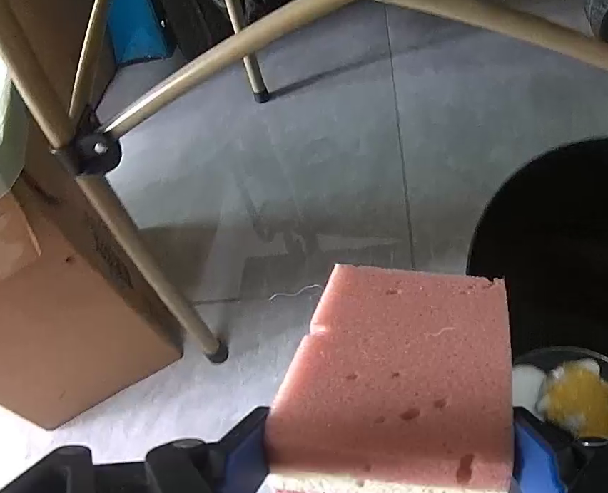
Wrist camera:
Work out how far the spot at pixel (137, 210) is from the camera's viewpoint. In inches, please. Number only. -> 28.6
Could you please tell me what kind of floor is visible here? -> The floor is covered with large grey tiles.
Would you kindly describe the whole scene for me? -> A pink sponge-like block is held between dark gripper fingers with blue parts, above a grey tiled floor. Tan metal legs with black feet and a brown cardboard box are on the left. On the right is a large black round shape, with something yellow and white near the bottom corner.
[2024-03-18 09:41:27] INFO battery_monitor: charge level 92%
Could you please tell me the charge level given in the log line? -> 92%
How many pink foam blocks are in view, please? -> Just one.
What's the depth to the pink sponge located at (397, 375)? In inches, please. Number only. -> 5.9
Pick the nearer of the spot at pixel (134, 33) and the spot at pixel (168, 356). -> spot at pixel (168, 356)
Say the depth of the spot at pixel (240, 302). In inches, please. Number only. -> 23.6
